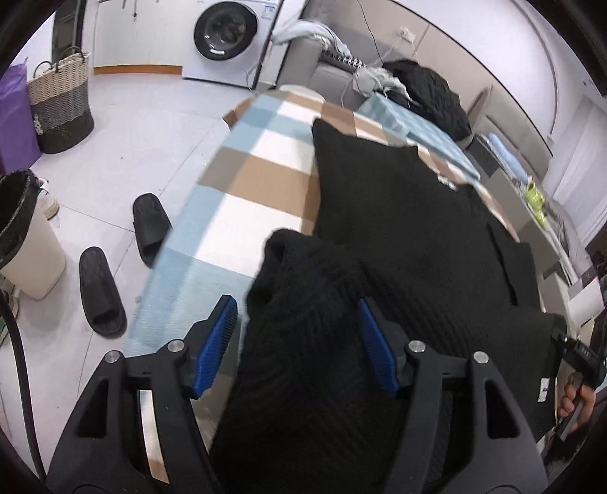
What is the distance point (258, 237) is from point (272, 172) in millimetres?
78

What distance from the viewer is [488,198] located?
45.7 centimetres

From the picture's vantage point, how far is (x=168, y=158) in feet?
2.942

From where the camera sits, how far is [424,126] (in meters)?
1.137

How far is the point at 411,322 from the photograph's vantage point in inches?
4.99

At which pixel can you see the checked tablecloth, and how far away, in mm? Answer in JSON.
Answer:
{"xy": [258, 178], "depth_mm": 203}

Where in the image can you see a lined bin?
(22, 236)

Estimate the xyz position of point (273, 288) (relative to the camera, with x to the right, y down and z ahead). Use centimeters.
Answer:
(-1.3, 2.9, 13.3)

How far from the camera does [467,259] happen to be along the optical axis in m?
0.215

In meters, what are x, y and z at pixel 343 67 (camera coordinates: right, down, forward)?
(0.349, -1.254, 1.341)

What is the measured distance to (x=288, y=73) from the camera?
4.273 ft

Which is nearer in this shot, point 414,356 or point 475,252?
point 414,356

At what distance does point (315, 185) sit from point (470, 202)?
287mm

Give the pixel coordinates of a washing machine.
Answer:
[224, 30]

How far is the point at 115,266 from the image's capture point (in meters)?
0.551

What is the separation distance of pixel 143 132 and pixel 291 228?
4.121 feet

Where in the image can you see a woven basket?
[61,102]

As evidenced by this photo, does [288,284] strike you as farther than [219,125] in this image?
No

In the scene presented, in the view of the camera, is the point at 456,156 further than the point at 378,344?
Yes

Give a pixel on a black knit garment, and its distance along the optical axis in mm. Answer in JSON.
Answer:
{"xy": [398, 212], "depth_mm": 219}

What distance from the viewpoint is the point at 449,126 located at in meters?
1.353

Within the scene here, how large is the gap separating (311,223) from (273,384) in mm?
127
